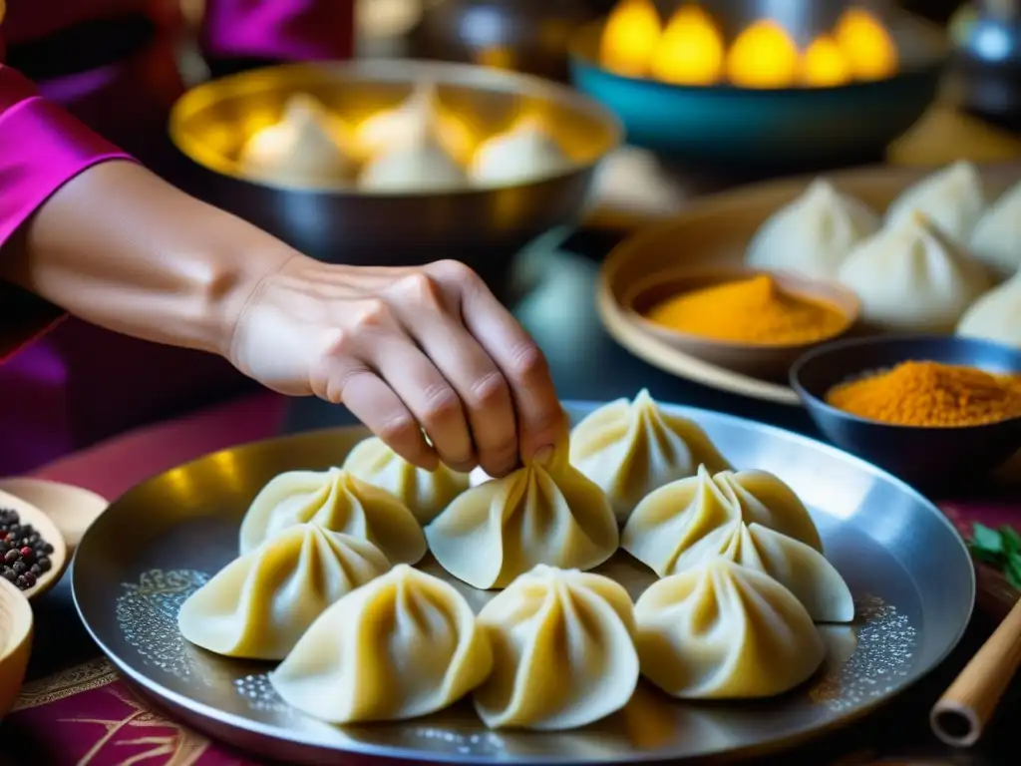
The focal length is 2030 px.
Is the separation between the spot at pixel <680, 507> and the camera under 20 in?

no

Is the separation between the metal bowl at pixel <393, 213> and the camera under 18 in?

no

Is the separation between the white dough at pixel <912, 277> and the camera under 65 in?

yes

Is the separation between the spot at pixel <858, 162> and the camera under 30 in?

no

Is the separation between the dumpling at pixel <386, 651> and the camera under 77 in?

yes

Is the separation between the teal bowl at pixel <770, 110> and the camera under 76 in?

yes

